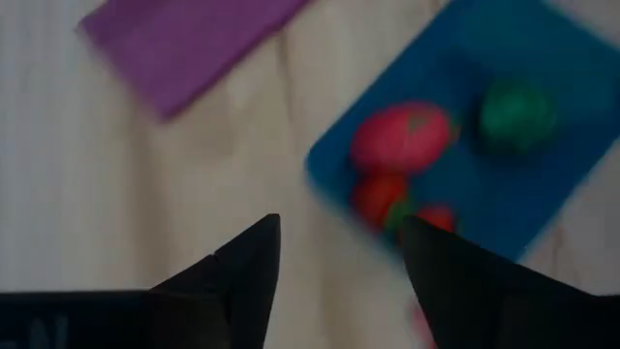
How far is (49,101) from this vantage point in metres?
0.275

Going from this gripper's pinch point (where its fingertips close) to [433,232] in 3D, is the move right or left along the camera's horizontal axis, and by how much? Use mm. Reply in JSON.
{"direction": "right", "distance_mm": 24}

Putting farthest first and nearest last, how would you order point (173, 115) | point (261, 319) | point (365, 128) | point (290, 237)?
point (173, 115), point (290, 237), point (365, 128), point (261, 319)

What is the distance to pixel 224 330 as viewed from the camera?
0.190 feet

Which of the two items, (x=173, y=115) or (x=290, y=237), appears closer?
(x=290, y=237)

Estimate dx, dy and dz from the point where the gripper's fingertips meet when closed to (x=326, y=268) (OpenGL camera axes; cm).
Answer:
(0.1, -4.9, -12.6)

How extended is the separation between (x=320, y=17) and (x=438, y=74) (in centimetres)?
11.6

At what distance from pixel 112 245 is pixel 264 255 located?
221 mm

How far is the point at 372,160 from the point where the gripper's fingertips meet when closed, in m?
0.108

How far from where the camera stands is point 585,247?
0.759 feet

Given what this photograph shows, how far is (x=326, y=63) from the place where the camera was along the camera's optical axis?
0.272 m

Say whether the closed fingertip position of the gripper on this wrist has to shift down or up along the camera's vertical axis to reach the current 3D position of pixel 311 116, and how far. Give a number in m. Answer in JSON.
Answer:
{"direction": "up", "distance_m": 0.070}

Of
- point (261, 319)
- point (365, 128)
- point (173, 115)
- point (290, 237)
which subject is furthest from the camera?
point (173, 115)

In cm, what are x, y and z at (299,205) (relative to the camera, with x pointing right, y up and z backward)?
(-1.0, -2.2, -24.6)

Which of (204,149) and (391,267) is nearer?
(391,267)

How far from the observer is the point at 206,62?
0.893 feet

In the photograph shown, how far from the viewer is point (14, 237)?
0.820 feet

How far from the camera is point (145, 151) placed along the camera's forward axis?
0.856ft

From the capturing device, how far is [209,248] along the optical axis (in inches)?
9.53

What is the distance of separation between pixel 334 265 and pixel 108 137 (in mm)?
217

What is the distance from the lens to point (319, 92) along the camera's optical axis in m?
0.266

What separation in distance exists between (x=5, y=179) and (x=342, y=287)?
0.961 ft

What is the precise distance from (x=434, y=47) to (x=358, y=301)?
214 mm

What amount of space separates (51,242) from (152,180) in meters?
0.093

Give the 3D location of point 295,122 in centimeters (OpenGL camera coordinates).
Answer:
(-1.4, 4.6, -26.1)

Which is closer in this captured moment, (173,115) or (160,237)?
(160,237)

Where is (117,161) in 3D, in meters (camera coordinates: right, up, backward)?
(-0.163, 0.013, -0.260)
